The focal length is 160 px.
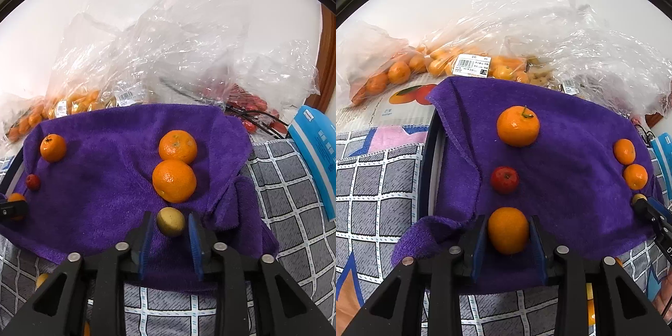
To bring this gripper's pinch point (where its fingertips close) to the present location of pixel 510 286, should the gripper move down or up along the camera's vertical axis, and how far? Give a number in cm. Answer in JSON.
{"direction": "down", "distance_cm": 3.1}

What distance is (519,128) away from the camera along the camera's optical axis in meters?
0.14

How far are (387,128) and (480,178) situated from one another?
133 millimetres

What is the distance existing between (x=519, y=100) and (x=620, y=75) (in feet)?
0.61

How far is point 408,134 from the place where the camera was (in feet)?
0.50

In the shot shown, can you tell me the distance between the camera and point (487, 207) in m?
0.13

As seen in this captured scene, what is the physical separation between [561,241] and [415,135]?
186 millimetres

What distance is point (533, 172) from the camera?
159 mm

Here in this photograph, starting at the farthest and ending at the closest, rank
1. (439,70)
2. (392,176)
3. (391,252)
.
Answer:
(439,70) → (392,176) → (391,252)

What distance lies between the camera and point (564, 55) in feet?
0.65

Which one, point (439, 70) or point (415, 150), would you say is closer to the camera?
point (415, 150)

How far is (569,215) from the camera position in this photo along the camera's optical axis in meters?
0.15

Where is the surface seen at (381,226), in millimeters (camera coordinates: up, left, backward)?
(-49, 109, -102)

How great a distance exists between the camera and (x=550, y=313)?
99 millimetres

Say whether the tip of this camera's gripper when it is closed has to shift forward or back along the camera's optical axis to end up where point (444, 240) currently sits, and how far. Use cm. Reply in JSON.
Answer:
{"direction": "back", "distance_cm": 2.4}

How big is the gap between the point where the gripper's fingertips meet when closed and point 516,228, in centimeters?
2.7

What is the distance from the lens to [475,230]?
9.4 cm

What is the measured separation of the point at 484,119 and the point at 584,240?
17.1cm

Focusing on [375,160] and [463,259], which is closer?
[463,259]

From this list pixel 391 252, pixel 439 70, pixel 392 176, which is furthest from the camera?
pixel 439 70

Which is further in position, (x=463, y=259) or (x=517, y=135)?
(x=517, y=135)

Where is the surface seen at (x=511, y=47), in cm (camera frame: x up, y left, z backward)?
(19.2, -1.0, -19.9)

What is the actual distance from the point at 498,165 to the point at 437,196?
0.214 feet

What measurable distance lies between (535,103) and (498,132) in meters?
0.07

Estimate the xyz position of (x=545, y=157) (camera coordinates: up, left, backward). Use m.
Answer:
(0.013, -0.047, -0.173)

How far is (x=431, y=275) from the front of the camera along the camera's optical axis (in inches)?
2.34

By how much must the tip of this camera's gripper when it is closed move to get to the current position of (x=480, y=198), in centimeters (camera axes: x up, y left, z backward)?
(1.8, 2.4, -0.8)
